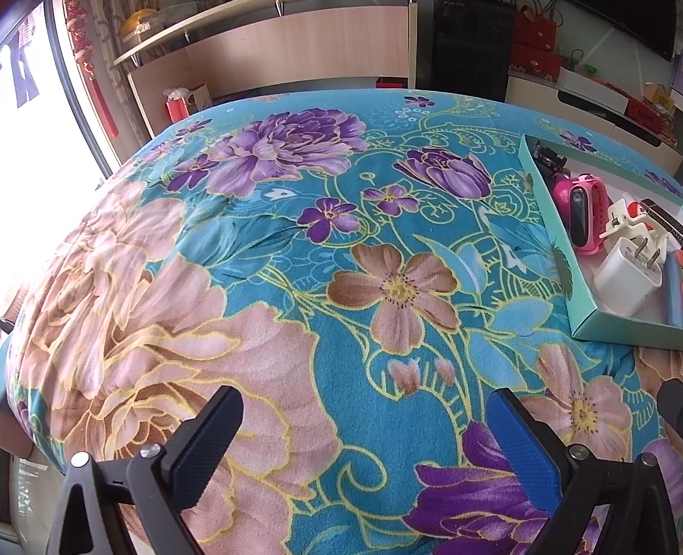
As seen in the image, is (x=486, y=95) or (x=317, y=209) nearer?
(x=317, y=209)

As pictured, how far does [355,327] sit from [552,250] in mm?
160

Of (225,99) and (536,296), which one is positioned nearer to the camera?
(536,296)

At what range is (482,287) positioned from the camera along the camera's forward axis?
165 mm

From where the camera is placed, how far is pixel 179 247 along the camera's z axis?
0.711ft

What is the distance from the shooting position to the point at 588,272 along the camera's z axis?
16.1 centimetres

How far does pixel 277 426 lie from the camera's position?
0.128 meters

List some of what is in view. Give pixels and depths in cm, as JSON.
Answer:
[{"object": "pink watch", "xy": [582, 209], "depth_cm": 15.5}]

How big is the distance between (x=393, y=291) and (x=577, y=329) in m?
0.119

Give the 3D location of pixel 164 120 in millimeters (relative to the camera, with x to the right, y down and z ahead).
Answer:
(-914, -822, 1143)

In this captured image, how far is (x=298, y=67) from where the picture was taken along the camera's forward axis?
123.5 cm

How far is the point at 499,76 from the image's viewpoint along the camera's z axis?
925mm

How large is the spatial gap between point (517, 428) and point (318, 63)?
163.0cm

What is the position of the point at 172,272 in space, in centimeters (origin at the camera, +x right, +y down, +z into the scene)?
(-13.1, -0.7, 20.0)

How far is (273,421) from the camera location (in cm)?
13.0

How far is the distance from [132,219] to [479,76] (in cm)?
135.7

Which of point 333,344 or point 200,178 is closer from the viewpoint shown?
point 333,344

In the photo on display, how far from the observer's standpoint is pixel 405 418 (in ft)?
0.405
